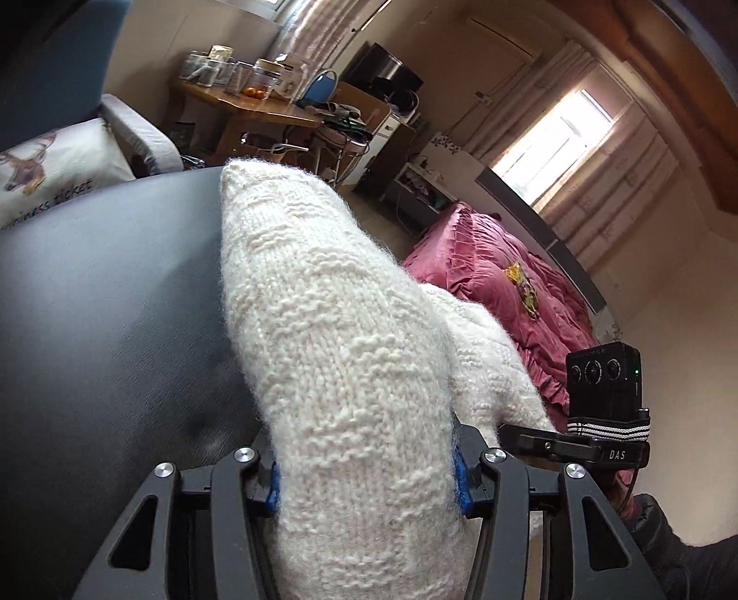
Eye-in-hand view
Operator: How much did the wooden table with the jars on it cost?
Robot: I can't tell from the photo.
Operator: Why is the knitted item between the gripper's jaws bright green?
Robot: It isn't green; the knitted item is cream-white.
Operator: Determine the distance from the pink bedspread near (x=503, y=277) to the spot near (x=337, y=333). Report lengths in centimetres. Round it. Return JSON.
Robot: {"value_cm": 90}
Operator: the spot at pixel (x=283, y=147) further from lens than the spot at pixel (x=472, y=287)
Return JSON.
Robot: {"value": true}
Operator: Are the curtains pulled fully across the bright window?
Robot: No, they are parted and daylight is coming through the window.
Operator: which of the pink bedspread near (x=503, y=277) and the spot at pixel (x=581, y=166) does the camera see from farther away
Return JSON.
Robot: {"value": "spot at pixel (x=581, y=166)"}
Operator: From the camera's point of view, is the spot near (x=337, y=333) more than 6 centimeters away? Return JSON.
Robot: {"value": true}
